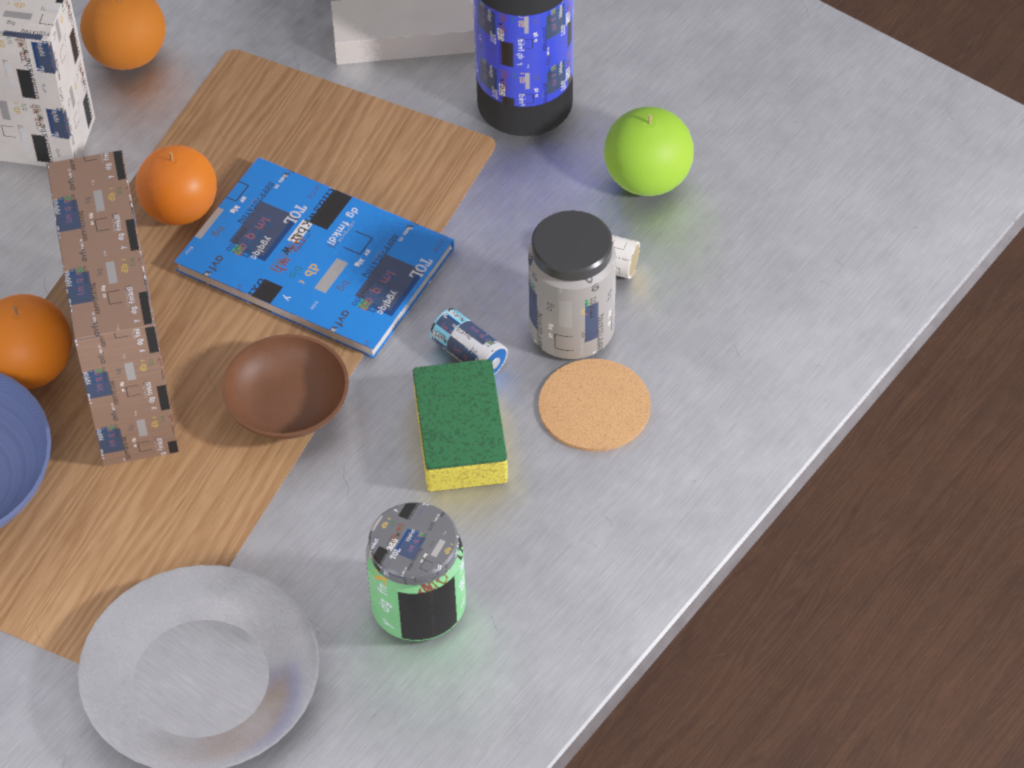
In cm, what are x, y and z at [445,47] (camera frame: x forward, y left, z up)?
(257.8, 6.2, 31.2)

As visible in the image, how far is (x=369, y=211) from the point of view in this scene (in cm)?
245.6

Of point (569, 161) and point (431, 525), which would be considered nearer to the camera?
point (431, 525)

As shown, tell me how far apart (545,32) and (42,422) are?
553 millimetres

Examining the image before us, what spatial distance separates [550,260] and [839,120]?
390 mm

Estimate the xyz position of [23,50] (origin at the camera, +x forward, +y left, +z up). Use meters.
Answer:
(2.389, 0.420, 0.287)

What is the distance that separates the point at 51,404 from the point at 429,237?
35.9cm

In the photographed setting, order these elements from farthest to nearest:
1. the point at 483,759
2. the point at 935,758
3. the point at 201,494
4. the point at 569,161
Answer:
the point at 935,758 → the point at 569,161 → the point at 201,494 → the point at 483,759

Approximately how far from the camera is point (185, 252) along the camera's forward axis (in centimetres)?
243.1

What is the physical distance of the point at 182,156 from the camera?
2430 mm

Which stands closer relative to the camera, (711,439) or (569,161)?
(711,439)

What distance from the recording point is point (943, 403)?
126.69 inches

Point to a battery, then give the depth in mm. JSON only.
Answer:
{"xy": [466, 339], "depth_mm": 2346}

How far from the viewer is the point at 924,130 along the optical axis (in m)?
2.521

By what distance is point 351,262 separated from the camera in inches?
95.32

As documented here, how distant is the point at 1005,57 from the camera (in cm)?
354.3

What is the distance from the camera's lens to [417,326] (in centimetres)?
239.6

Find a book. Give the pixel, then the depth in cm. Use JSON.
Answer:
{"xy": [315, 256], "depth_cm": 242.6}

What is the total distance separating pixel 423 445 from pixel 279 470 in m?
0.126
